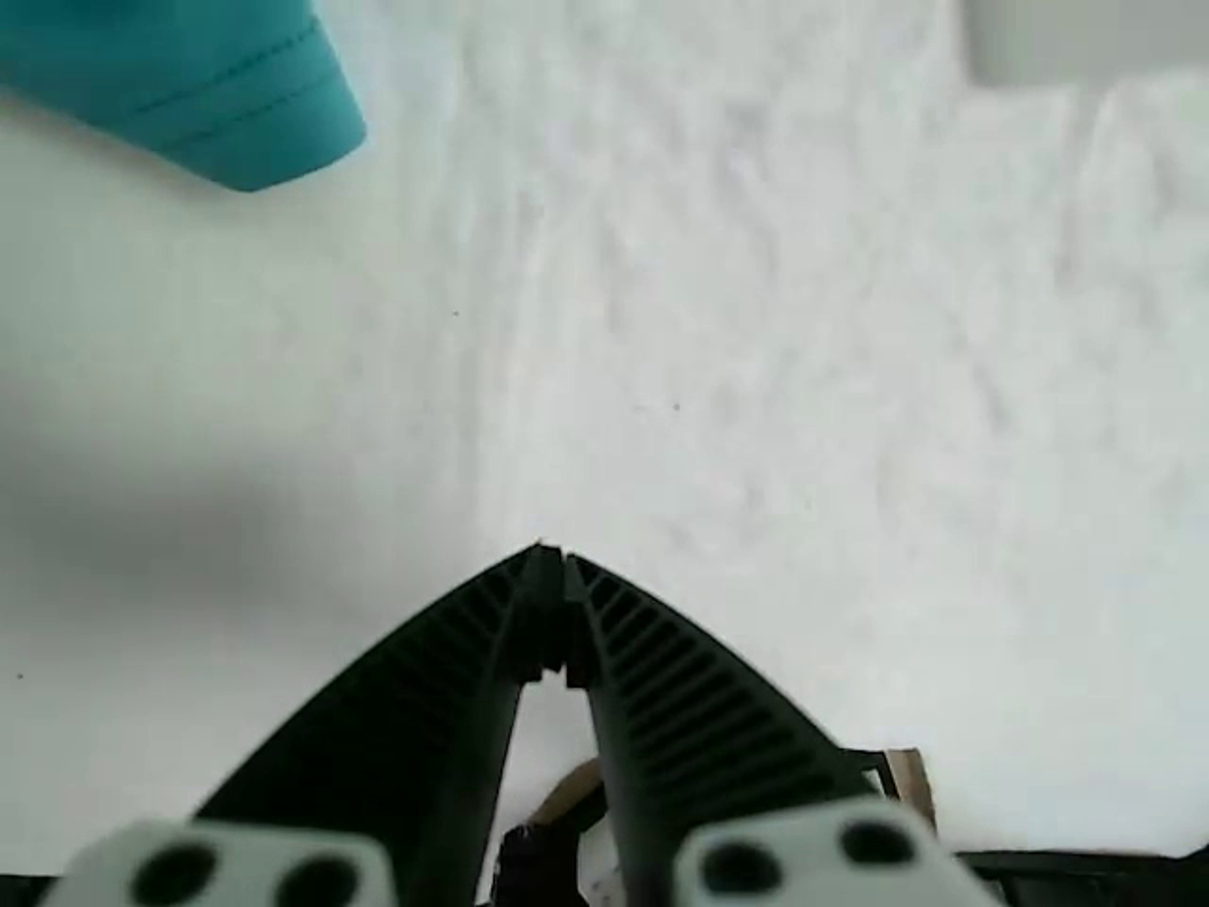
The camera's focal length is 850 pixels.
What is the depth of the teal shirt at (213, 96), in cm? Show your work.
True size ≈ 5.3 cm
Edge pixels: (21, 96), (352, 96)
Size in pixels = 352 − 21 = 331 px
Distance from the camera = focal length × true size ÷ size in pixels = 850 × 5.3 ÷ 331 = 13.6 cm
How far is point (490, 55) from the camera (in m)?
0.156
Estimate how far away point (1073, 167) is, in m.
0.172
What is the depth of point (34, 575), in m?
0.214
